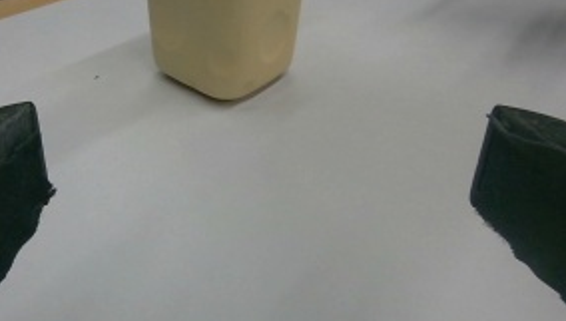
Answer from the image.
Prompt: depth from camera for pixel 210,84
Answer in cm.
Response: The camera is 27.3 cm from pixel 210,84.

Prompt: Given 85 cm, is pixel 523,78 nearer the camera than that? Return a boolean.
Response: true

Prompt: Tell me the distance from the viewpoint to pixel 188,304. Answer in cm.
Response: Roughly 17.5 cm from the viewpoint.

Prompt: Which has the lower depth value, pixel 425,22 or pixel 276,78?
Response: Going with pixel 276,78.

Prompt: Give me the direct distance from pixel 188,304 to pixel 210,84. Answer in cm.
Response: approx 14.5 cm

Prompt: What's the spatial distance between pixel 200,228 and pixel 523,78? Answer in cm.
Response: Somewhere around 28.9 cm.

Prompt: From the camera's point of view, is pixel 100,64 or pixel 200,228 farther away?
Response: I think pixel 100,64.

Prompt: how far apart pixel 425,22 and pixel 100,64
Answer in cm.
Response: Straight line: 30.3 cm.

